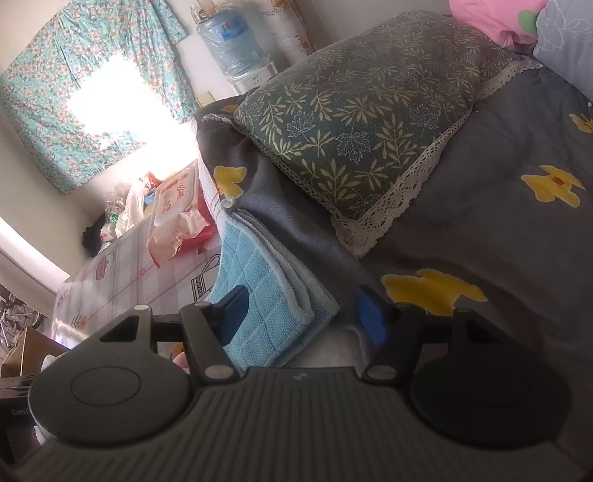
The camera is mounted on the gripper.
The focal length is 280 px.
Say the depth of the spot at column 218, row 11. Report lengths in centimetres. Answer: ~107.6 cm
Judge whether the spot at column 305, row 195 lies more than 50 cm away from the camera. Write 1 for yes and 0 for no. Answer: 0
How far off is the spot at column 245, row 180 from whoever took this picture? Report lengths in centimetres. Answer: ~27.9 cm
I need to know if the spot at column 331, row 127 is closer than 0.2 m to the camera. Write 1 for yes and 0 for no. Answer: 0
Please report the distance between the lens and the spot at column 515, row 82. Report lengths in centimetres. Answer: ~28.7 cm
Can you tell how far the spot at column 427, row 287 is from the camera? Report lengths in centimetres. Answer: ~18.1 cm
